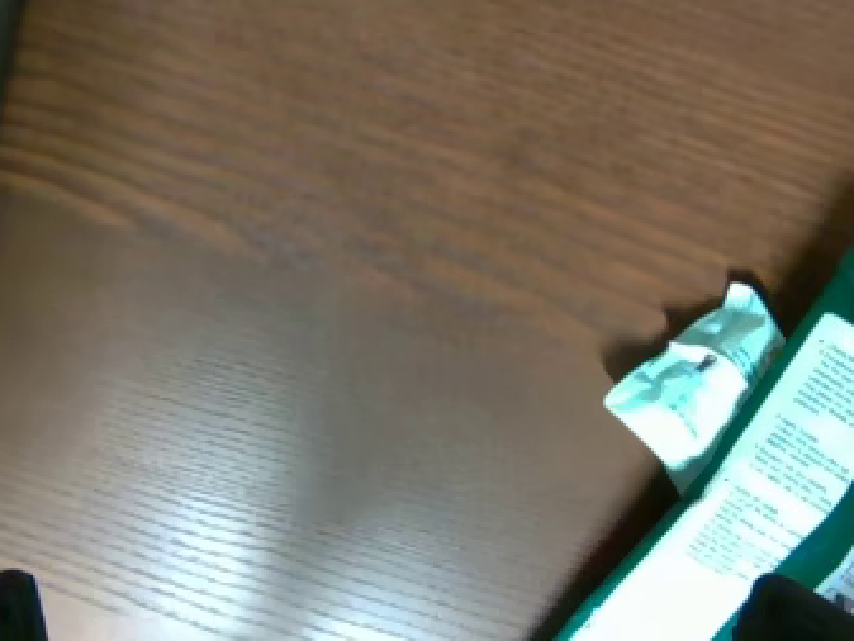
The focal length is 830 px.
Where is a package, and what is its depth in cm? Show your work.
Pixel: (672, 401)
Edge pixels: (645, 442), (777, 327)
Span in pixels = √((777 - 645)² + (442 - 327)²) = 175 px
Physical span ≈ 7.5 cm
Distance = focal length × physical span / span in pixels = 830 × 7.5 / 175 = 35.6 cm
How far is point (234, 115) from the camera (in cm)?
36.3
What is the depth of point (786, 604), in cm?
8.6
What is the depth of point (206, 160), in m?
0.366
